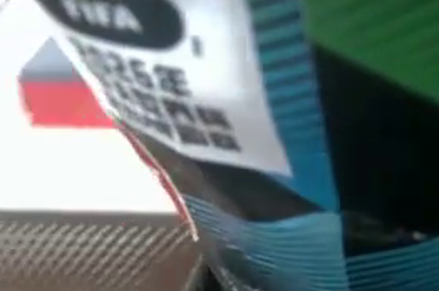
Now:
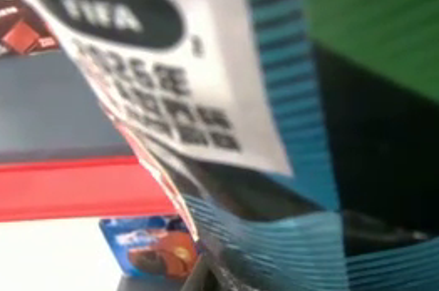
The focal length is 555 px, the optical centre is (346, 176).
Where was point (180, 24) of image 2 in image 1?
on the gripper
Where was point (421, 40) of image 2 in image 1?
on the gripper
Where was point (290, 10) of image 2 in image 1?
on the gripper
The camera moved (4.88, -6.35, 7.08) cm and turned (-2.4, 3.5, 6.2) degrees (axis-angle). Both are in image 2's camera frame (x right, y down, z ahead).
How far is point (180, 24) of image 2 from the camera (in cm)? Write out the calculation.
In image 1: it moves with the camera, so can't triangulate
Estimated depth ≈ 3.3 cm
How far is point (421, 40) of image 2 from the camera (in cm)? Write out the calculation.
In image 1: it moves with the camera, so can't triangulate
Estimated depth ≈ 3.2 cm
